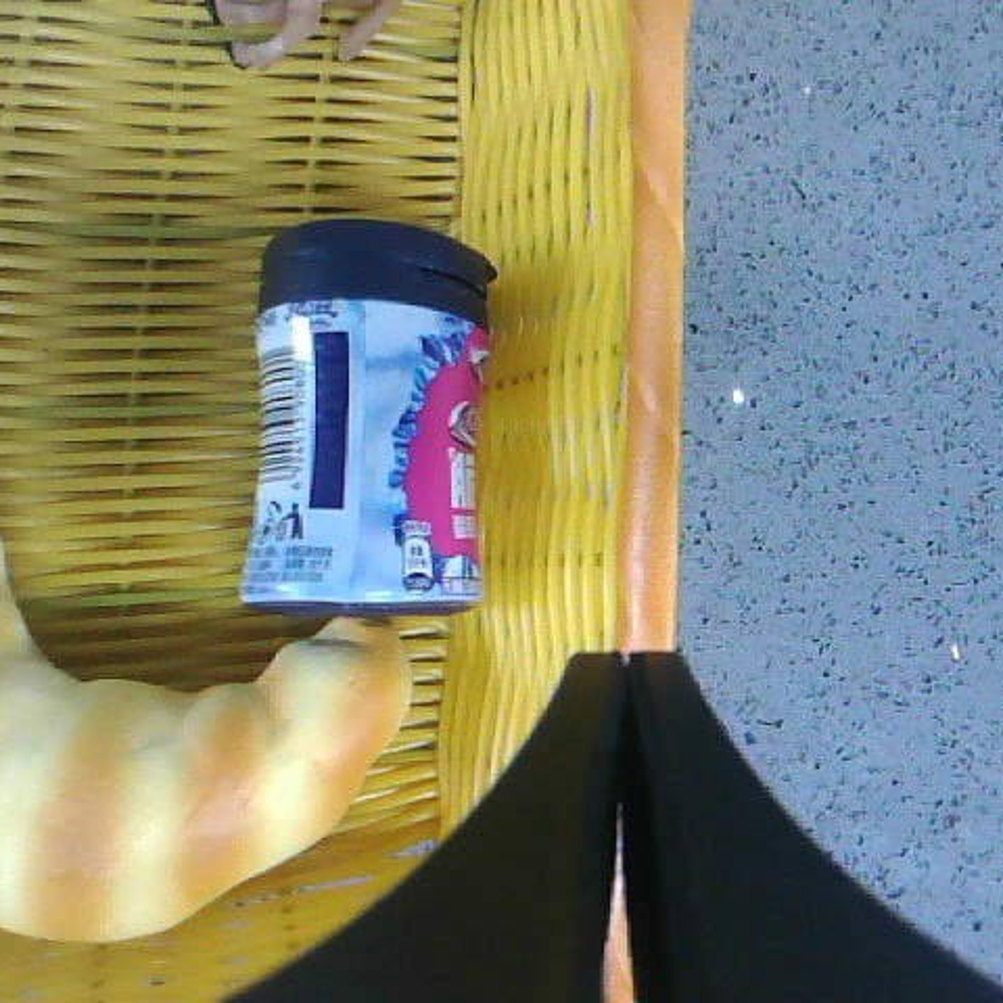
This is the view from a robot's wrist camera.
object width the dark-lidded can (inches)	1.7
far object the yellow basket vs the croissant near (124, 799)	yellow basket
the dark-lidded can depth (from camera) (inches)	8.1
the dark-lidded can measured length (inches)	3.1
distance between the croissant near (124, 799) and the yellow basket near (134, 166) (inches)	5.6
